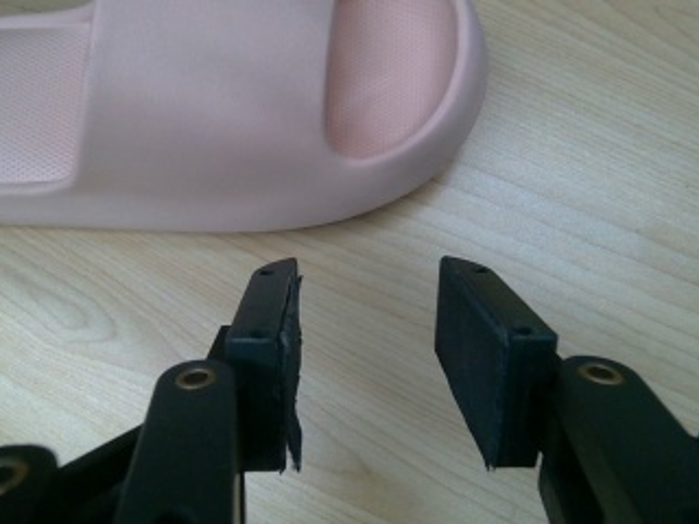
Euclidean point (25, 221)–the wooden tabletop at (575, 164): 9.1 in
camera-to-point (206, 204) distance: 6.8 in
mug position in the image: Not visible
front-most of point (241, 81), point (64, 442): Point (241, 81)
